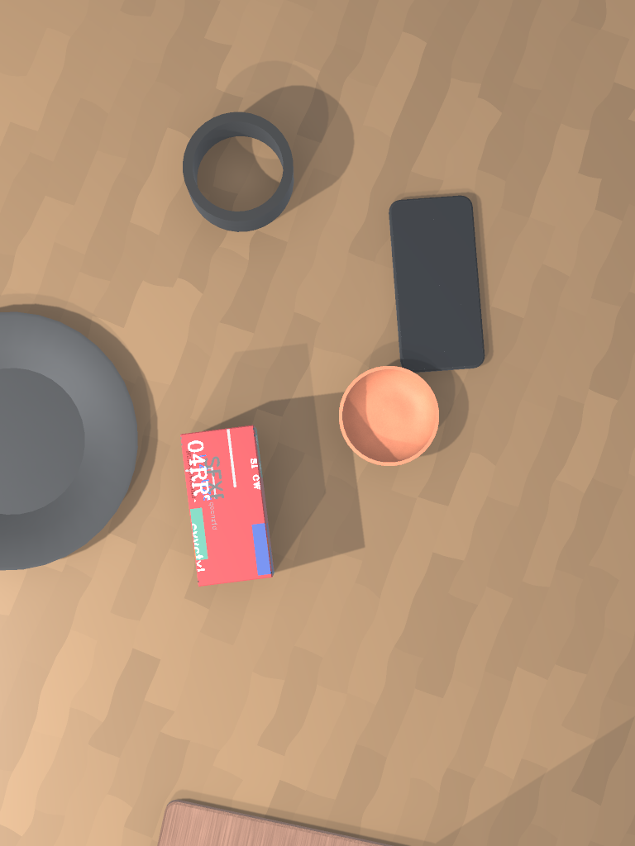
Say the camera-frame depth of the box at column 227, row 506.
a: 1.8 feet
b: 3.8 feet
b
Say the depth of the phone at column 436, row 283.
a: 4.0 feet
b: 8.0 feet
a
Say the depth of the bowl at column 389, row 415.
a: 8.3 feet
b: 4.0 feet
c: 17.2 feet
b
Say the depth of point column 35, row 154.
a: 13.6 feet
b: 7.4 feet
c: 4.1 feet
c
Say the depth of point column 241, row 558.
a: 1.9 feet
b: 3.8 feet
b
